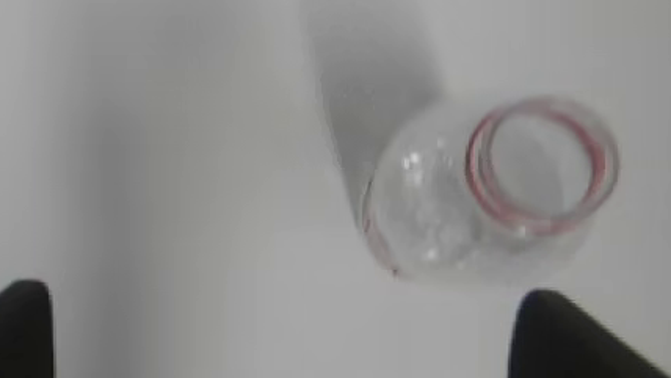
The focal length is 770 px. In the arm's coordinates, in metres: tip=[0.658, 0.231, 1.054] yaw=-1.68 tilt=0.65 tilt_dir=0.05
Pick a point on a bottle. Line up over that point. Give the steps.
Bottle: at (482, 192)
Going straight down, the gripper lands at: (343, 332)
Error right in the picture ≈ 0.069 m
Error up in the picture ≈ 0.067 m
Picture right, in the arm's axes = (cos(yaw), sin(yaw)) = (cos(-1.68), sin(-1.68)) = (-0.109, -0.994)
Picture up, in the arm's axes = (-sin(yaw), cos(yaw)) = (0.994, -0.109)
Move = error right × picture right + error up × picture up = 0.069 × (-0.109, -0.994) + 0.067 × (0.994, -0.109) = (0.059, -0.076) m
Target = tip + move = (0.658, 0.231) + (0.059, -0.076) = (0.717, 0.155) m
Distance to move = √(0.059² + (-0.076)²) = 0.096 m
Lined up to begin with (within 0.02 m)? 0.096 ≥ 0.02, so no
